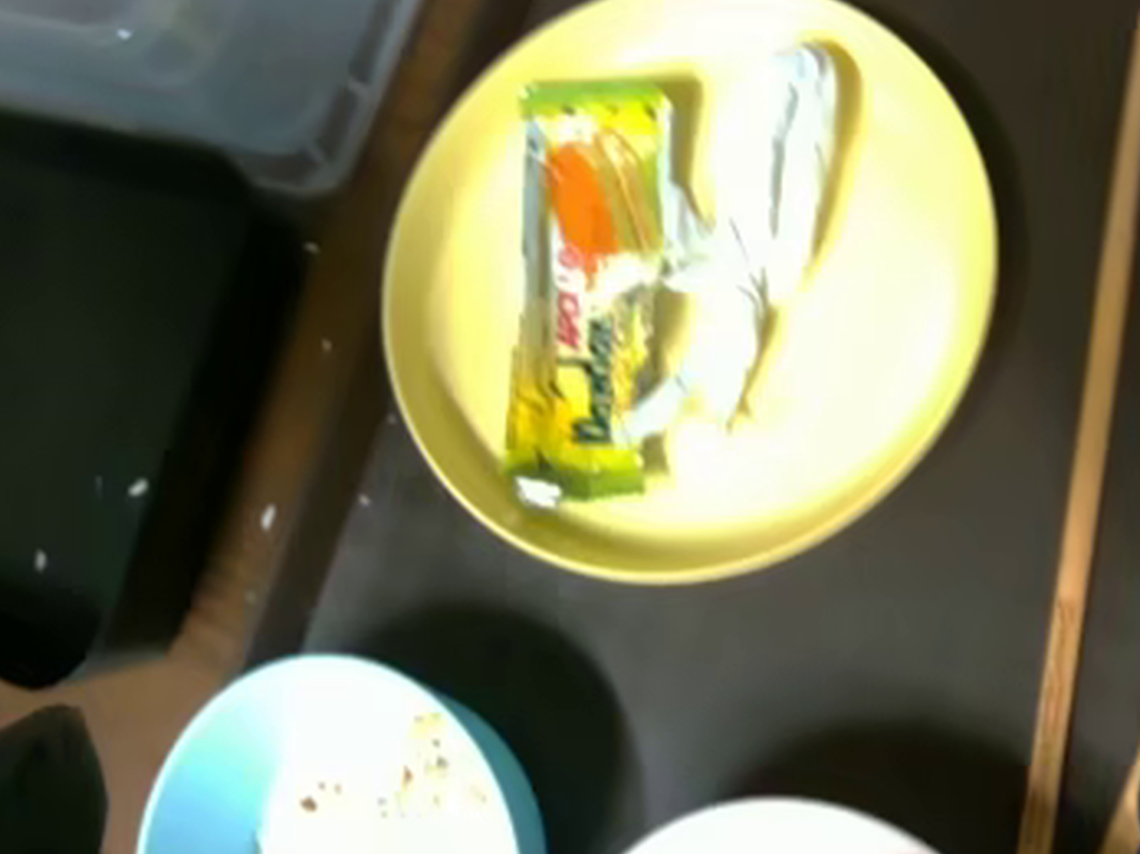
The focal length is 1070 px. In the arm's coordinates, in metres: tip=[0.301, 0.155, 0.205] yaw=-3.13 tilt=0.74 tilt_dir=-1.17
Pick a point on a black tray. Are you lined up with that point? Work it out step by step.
Black tray: pixel (826, 674)
Where the gripper would land, going straight down: (864, 716)
Gap right in the image ≈ -0.010 m
Gap up in the image ≈ 0.010 m
Image right, in the arm's axes = (cos(yaw), sin(yaw)) = (cos(-3.13), sin(-3.13)) = (-1.000, -0.012)
Image up, in the arm's axes = (-sin(yaw), cos(yaw)) = (0.012, -1.000)
Move = gap right * image right + gap up * image up = -0.010 * (-1.000, -0.012) + 0.010 * (0.012, -1.000) = (0.010, -0.010) m
Goal = tip + move = (0.301, 0.155) + (0.010, -0.010) = (0.311, 0.145) m
Distance to move = sqrt(0.010^2 + (-0.010)^2) = 0.014 m
Lined up (within 0.02 m)? 0.014 < 0.02, so yes
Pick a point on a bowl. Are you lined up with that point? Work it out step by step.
Bowl: pixel (317, 711)
Where the gripper would land, going straight down: (864, 716)
Gap right in the image ≈ -0.156 m
Gap up in the image ≈ -0.001 m
Image right, in the arm's axes = (cos(yaw), sin(yaw)) = (cos(-3.13), sin(-3.13)) = (-1.000, -0.012)
Image up, in the arm's axes = (-sin(yaw), cos(yaw)) = (0.012, -1.000)
Move = gap right * image right + gap up * image up = -0.156 * (-1.000, -0.012) + (-0.001) * (0.012, -1.000) = (0.156, 0.003) m
Goal = tip + move = (0.301, 0.155) + (0.156, 0.003) = (0.457, 0.158) m
Distance to move = sqrt(0.156^2 + 0.003^2) = 0.156 m
Lined up (within 0.02 m)? 0.156 >= 0.02, so no
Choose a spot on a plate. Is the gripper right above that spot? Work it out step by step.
Plate: pixel (878, 333)
Where the gripper would land, going straight down: (864, 716)
Gap right in the image ≈ 0.010 m
Gap up in the image ≈ 0.105 m
Image right, in the arm's axes = (cos(yaw), sin(yaw)) = (cos(-3.13), sin(-3.13)) = (-1.000, -0.012)
Image up, in the arm's axes = (-sin(yaw), cos(yaw)) = (0.012, -1.000)
Move = gap right * image right + gap up * image up = 0.010 * (-1.000, -0.012) + 0.105 * (0.012, -1.000) = (-0.009, -0.105) m
Goal = tip + move = (0.301, 0.155) + (-0.009, -0.105) = (0.292, 0.050) m
Distance to move = sqrt((-0.009)^2 + (-0.105)^2) = 0.105 m
Lined up (within 0.02 m)? 0.105 >= 0.02, so no
